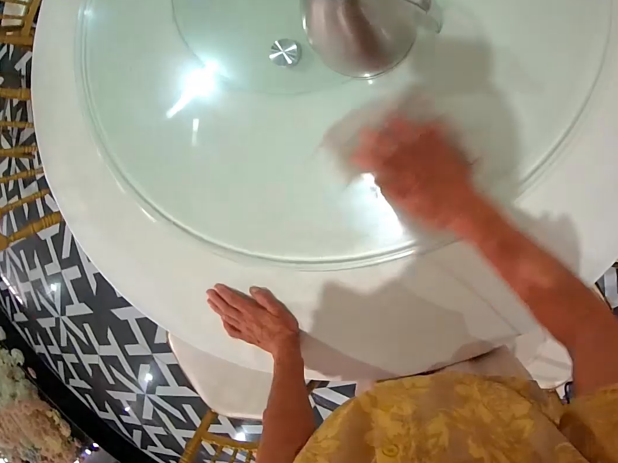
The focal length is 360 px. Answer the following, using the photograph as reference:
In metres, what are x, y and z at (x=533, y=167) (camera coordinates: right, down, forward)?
(0.333, -0.092, 0.455)

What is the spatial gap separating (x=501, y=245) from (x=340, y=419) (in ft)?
0.892

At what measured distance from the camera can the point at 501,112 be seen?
0.454 m

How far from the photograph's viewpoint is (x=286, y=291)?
605 millimetres

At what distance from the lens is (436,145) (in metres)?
0.421

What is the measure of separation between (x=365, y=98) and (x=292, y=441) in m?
0.471

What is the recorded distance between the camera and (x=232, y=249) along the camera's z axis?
0.610m

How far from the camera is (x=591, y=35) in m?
0.367

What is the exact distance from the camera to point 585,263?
0.464 meters

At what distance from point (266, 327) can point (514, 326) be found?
41.5 cm

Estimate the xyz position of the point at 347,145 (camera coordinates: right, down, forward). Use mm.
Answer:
(51, -118, 484)

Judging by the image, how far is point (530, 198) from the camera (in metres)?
0.472

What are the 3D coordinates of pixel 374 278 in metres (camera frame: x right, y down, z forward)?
(0.102, 0.074, 0.560)

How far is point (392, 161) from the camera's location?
455 mm

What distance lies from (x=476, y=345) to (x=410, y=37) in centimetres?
49.7

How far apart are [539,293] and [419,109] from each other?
27.8 cm

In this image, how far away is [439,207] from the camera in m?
0.423
